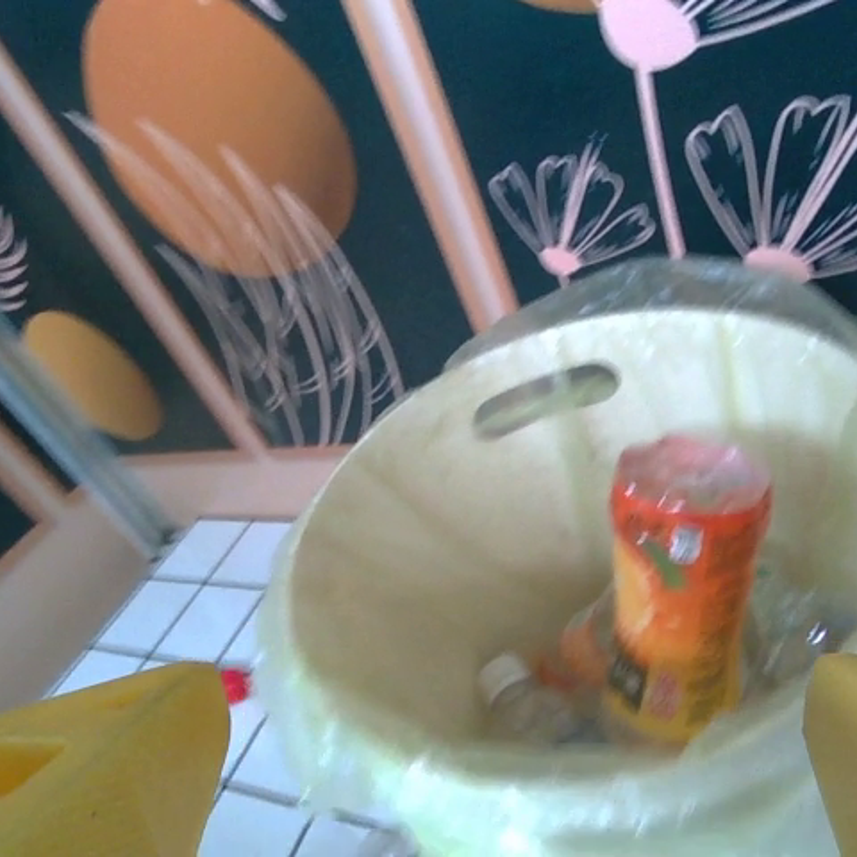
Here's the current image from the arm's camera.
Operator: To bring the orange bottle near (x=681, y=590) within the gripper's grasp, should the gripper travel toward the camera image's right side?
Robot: Yes
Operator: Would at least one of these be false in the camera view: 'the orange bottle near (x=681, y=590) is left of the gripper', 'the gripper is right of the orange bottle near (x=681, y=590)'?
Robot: Yes
